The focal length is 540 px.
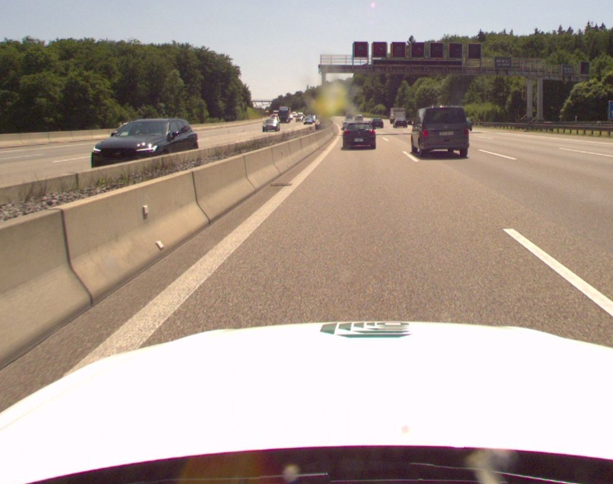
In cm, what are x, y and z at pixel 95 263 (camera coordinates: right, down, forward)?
(-184, 15, 518)

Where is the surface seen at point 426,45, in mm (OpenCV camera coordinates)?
(11892, -18853, 50144)

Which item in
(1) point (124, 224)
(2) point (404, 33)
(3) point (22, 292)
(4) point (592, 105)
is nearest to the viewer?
(3) point (22, 292)

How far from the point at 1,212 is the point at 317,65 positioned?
1952 inches

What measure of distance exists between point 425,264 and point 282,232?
2.49 meters

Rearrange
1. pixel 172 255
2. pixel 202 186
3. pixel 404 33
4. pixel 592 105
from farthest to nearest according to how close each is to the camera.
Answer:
1. pixel 592 105
2. pixel 404 33
3. pixel 202 186
4. pixel 172 255

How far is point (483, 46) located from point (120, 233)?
5148 cm

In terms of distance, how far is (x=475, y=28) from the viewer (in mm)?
49284

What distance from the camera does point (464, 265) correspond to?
5.58m

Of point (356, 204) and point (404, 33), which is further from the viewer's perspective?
point (404, 33)

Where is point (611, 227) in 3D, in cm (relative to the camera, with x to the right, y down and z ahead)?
(412, -17, 712)

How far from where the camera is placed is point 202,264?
611 centimetres

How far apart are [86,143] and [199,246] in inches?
1526

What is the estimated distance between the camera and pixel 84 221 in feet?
16.9

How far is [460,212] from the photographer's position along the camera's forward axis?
861 centimetres

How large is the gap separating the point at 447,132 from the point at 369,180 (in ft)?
22.2

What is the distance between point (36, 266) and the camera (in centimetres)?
444

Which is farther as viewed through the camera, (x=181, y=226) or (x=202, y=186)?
(x=202, y=186)

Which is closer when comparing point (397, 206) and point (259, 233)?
point (259, 233)

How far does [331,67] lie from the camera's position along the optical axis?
52.2 meters

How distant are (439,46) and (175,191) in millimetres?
48879

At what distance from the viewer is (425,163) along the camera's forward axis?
58.9 feet

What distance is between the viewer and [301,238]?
7.17 m
